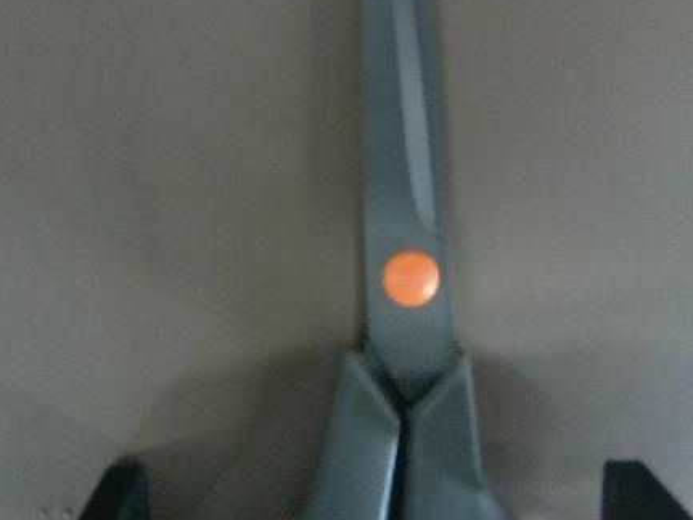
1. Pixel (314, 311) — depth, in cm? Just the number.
14
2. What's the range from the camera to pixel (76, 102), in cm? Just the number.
12
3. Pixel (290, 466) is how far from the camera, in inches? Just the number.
6
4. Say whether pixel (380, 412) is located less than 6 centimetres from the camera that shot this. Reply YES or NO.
NO
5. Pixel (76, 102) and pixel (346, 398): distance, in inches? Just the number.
3
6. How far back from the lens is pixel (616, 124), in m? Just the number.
0.14
